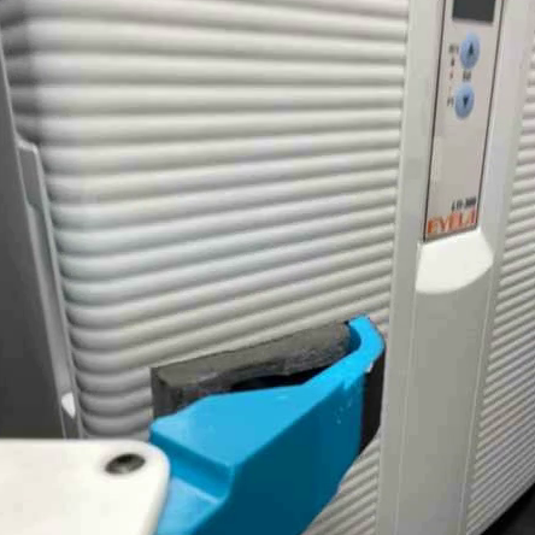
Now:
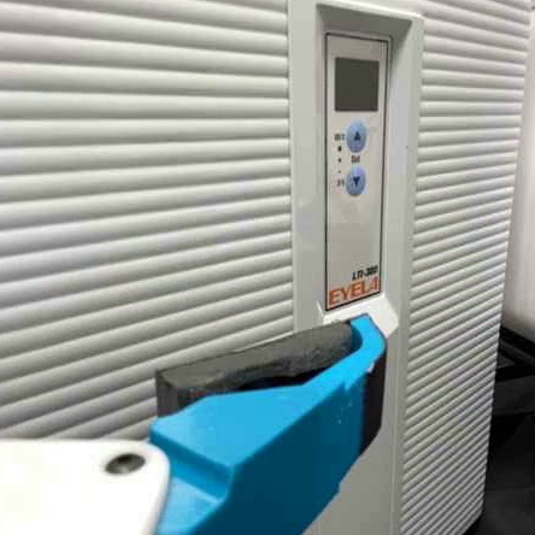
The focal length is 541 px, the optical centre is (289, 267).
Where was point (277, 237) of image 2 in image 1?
[384, 155]
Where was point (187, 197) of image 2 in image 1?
[301, 99]
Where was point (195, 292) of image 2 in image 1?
[302, 206]
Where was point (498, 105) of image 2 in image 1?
out of view
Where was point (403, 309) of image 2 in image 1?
[497, 245]
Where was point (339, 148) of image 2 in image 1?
[452, 62]
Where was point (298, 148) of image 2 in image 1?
[412, 56]
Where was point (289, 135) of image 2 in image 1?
[405, 40]
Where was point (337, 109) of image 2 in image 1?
[455, 16]
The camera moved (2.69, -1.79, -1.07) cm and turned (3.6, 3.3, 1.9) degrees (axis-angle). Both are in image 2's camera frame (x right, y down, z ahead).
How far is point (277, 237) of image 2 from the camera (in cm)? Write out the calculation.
In image 1: (384, 155)
Lens distortion: small
Without the rotation = (384, 155) rotated by (-3.6, -3.3, -1.9) degrees = (348, 188)
Parallax in x = 348 − 277 = 71 px
Pixels from centre = 348 − 289 = 59 px
Depth = (focal length × move right − pixels from centre × move ahead) ÷ parallax = (541 × 2.69 − 59 × (-1.07)) ÷ 71 = (1455.29 − (-63.13)) ÷ 71 = 1518.42 ÷ 71 = 21.4 cm
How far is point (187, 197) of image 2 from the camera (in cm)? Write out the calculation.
In image 1: (301, 99)
Lens distortion: small
Without the rotation = (301, 99) rotated by (-3.6, -3.3, -1.9) degrees = (265, 136)
Parallax in x = 265 − 187 = 78 px
Pixels from centre = 265 − 289 = -24 px
Depth = (focal length × move right − pixels from centre × move ahead) ÷ parallax = (541 × 2.69 − (-24) × (-1.07)) ÷ 78 = (1455.29 − 25.68) ÷ 78 = 1429.61 ÷ 78 = 18.3 cm
